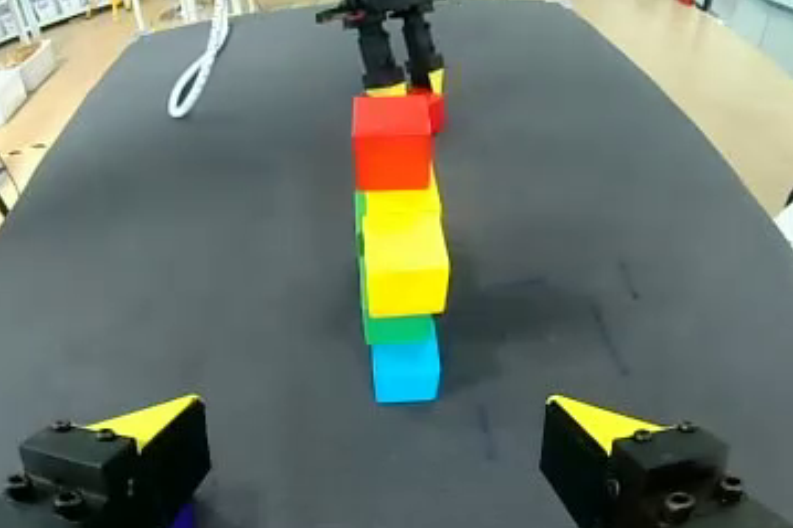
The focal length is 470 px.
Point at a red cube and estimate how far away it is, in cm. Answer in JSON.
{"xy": [389, 129], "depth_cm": 17.7}
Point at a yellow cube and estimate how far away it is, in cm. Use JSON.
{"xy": [405, 246], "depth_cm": 17.5}
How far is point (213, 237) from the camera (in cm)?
30.1
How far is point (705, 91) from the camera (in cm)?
202.5
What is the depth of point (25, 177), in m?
1.668
